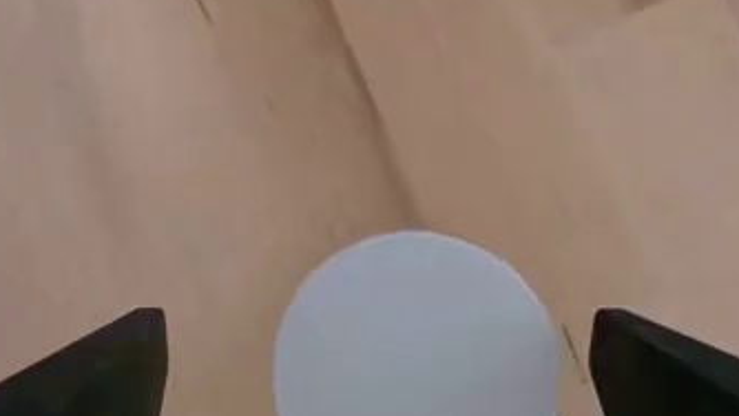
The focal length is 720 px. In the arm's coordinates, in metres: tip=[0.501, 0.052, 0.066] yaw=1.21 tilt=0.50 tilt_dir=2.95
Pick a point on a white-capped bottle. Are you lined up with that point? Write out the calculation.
White-capped bottle: pixel (419, 372)
Going straight down, the gripper lands at: (387, 333)
Error right in the image ≈ 0.005 m
Error up in the image ≈ -0.007 m
Image right, in the arm's axes = (cos(yaw), sin(yaw)) = (cos(1.21), sin(1.21)) = (0.353, 0.936)
Image up, in the arm's axes = (-sin(yaw), cos(yaw)) = (-0.936, 0.353)
Move = error right × image right + error up × image up = 0.005 × (0.353, 0.936) + (-0.007) × (-0.936, 0.353) = (0.008, 0.002) m
New position = tip + move = (0.501, 0.052) + (0.008, 0.002) = (0.509, 0.054) m
Distance to move = √(0.008² + 0.002²) = 0.008 m
Lined up (within 0.02 m)? 0.008 < 0.02, so yes
